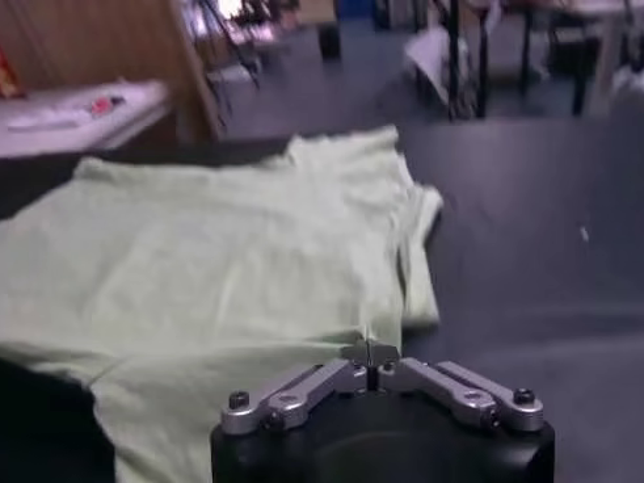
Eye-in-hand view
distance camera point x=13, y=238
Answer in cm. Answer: Point x=13, y=238 sits about 55.5 centimeters away.
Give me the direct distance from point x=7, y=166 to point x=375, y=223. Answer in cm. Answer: 78.7 centimeters or so.
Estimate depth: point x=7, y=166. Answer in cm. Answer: 87.1 centimeters from the camera.
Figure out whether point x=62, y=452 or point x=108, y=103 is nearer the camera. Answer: Point x=62, y=452 is closer.
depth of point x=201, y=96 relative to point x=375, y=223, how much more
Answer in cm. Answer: 86.0 centimeters farther.
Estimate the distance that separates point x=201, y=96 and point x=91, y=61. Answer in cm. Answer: It comes to 47.8 centimeters.
